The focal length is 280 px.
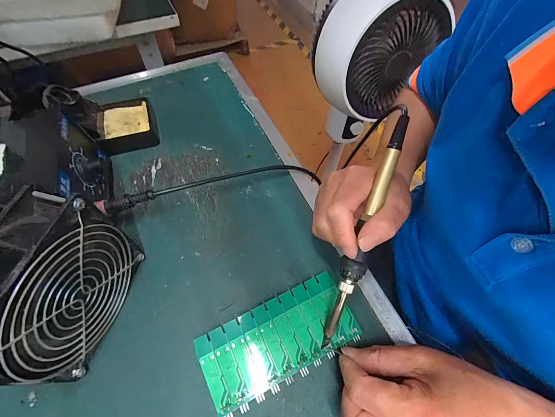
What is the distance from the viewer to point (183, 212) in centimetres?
32.1

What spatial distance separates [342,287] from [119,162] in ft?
1.028

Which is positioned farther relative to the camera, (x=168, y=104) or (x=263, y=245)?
(x=168, y=104)

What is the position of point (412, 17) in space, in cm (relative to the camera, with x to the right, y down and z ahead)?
(22.3, -31.6, 45.9)

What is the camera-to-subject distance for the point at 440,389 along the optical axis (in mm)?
181

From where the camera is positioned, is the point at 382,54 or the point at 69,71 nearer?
the point at 382,54

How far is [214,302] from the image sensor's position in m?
0.273

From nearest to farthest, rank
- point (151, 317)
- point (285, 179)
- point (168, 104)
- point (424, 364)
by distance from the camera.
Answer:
point (424, 364) → point (151, 317) → point (285, 179) → point (168, 104)

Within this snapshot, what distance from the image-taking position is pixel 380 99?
56.4cm

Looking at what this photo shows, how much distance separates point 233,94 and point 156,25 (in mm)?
274

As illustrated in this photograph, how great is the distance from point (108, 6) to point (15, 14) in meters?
0.138

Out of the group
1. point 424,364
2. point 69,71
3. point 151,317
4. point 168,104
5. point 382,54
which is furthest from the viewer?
point 69,71

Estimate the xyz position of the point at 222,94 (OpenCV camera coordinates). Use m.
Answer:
(-0.083, -0.173, 0.422)

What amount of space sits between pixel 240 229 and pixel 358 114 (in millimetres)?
392

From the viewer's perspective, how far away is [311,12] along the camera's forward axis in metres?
1.909

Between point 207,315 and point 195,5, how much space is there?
1.666 metres

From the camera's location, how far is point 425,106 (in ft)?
1.138

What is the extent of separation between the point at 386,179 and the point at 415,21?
0.398 metres

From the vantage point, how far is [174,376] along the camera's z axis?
0.243 metres

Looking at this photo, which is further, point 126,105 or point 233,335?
point 126,105

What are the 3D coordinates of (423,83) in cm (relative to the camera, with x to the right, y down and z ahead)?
(17.8, -15.2, 33.8)

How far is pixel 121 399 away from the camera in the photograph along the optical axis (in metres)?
0.233

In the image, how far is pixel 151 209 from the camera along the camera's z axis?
1.051 feet
